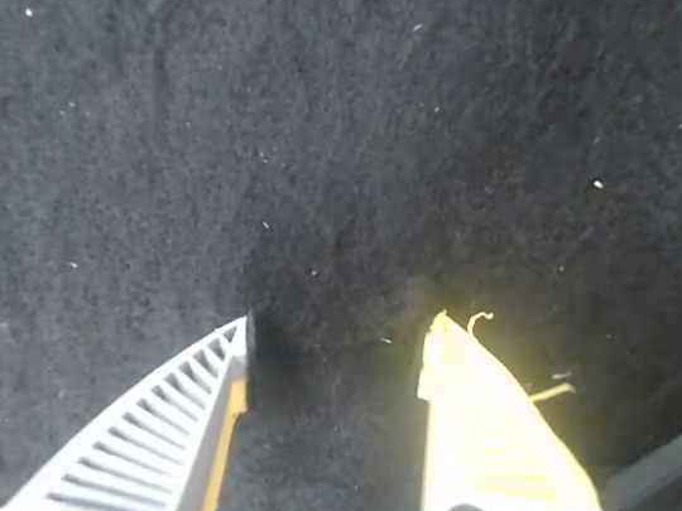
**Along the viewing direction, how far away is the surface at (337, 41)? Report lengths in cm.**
Approx. 10.9 cm.

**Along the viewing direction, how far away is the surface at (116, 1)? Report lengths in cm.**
Approx. 10.7 cm.

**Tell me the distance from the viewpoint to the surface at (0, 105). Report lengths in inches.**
Approx. 4.3 in.

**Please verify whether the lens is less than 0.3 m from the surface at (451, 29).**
Yes.

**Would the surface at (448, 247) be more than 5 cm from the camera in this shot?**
Yes.

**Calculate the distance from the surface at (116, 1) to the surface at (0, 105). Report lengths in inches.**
Approx. 1.2 in.

